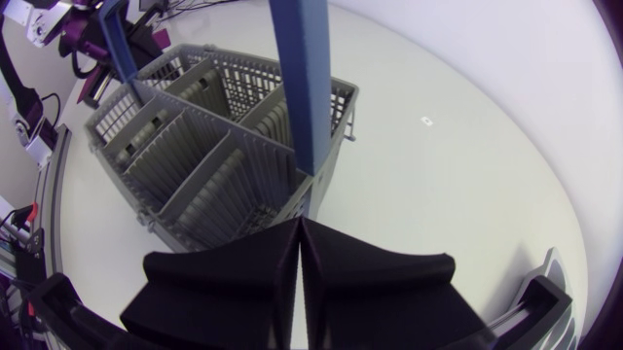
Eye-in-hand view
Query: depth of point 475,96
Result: 35.6 cm
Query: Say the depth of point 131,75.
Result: 17.0 cm
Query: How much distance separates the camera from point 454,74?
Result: 40.1 cm
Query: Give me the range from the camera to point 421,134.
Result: 28.5 cm
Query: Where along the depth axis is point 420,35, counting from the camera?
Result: 46.3 cm
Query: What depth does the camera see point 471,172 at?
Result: 24.9 cm
